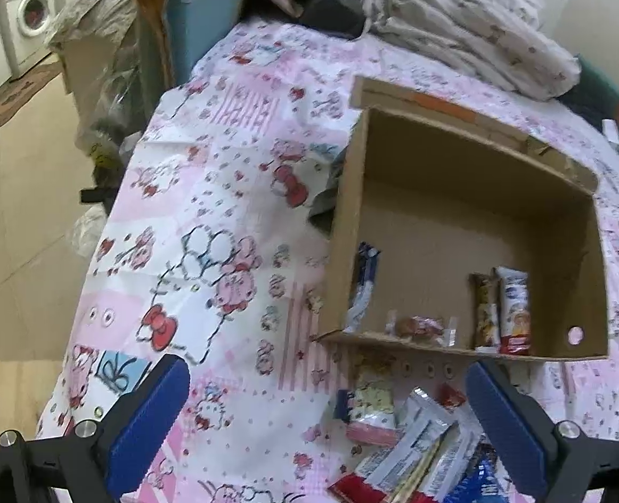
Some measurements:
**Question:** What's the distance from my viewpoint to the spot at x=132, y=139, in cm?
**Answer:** 55.1 cm

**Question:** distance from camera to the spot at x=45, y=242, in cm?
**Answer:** 80.6 cm

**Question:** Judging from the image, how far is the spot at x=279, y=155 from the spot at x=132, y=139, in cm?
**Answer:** 35.7 cm

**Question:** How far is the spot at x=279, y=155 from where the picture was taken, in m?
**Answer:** 0.401 m

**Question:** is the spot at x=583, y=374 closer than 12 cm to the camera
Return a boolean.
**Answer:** False

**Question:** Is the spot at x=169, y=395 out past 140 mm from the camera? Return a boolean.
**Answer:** False

